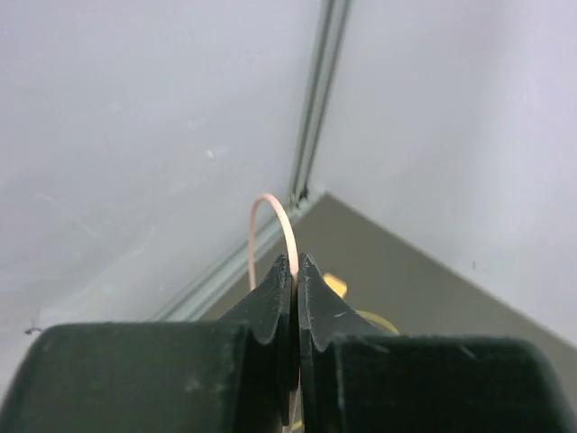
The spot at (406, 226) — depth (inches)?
Roughly 24.8 in
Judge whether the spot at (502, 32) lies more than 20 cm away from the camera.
Yes
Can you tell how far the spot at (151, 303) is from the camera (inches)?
Roughly 20.0 in
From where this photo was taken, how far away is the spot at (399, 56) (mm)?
Roughly 463 mm
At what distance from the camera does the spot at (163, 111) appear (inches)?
Roughly 13.3 in
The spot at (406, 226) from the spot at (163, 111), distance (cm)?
Roughly 45.4 cm
